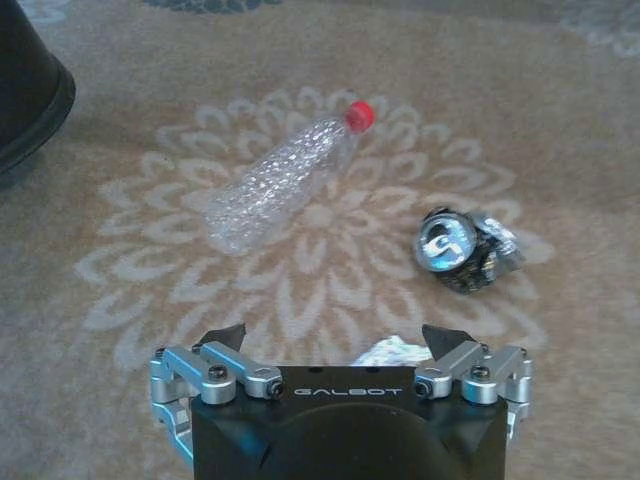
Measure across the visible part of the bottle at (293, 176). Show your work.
Physical span ≈ 22.8 cm
Opposite edges: (210, 242), (373, 114)
Span in pixels = √((373 − 210)² + (242 − 114)²) = 207 px
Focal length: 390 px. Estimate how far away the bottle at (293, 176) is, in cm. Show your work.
Distance from the camera = focal length × physical span / span in pixels = 390 × 22.8 / 207 = 43.0 cm
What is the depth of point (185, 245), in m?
0.374
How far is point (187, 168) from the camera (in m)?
0.432
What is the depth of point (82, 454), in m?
0.272
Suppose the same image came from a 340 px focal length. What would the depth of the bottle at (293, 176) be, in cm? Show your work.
Distance from the camera = focal length × physical span / span in pixels = 340 × 22.8 / 207 = 37.4 cm
